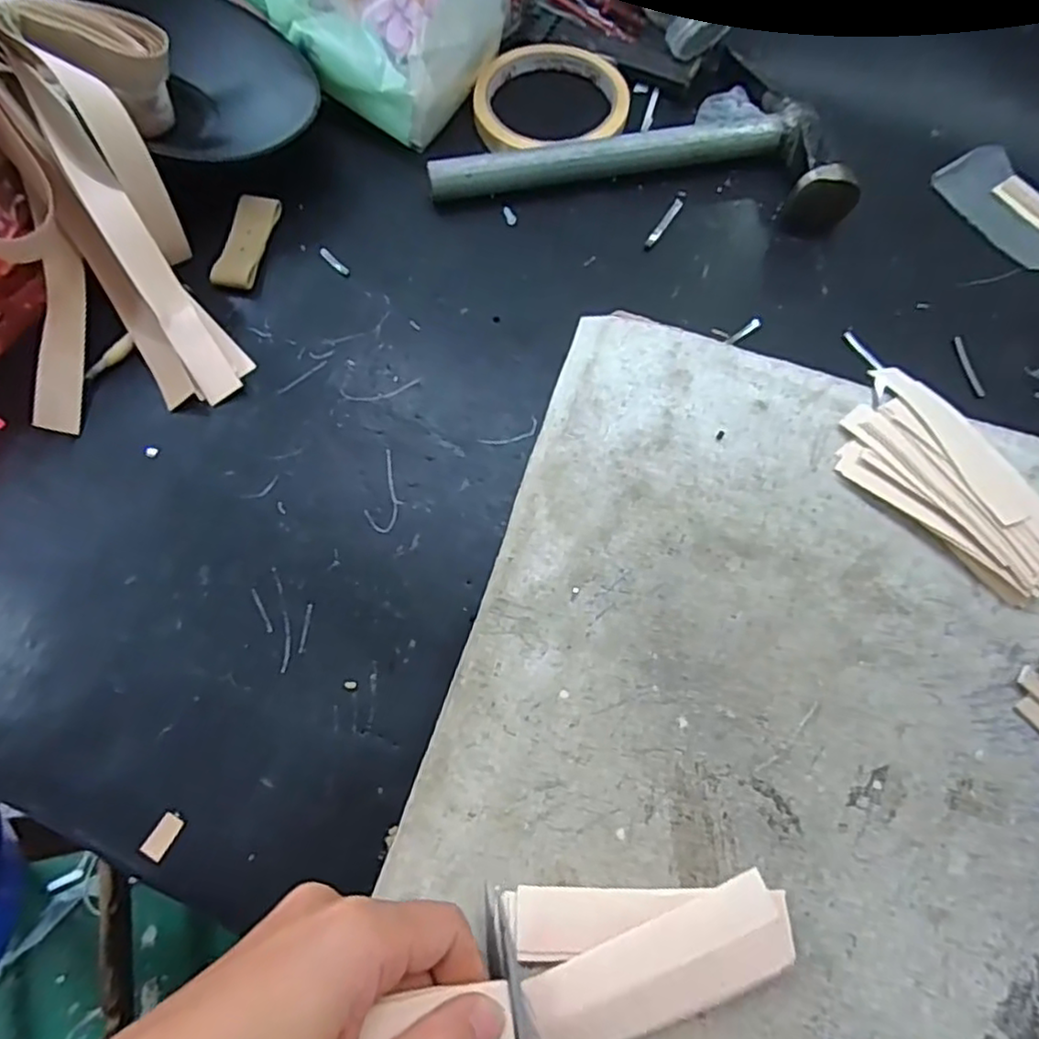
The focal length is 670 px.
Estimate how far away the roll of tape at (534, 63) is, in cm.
40.4
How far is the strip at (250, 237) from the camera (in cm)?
36.8
